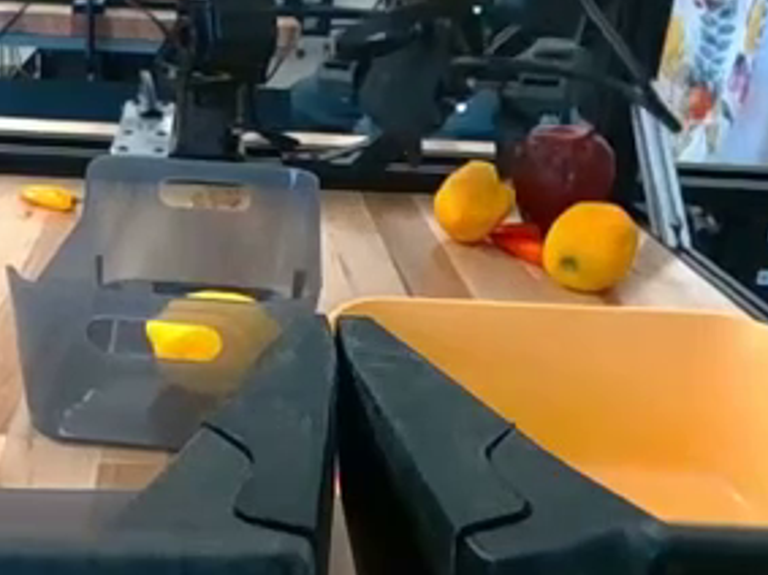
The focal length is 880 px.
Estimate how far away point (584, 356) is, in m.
0.372
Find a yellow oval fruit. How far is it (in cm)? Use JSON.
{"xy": [595, 237], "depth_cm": 59.3}
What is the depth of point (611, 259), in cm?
59.0
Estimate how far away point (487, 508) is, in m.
0.062
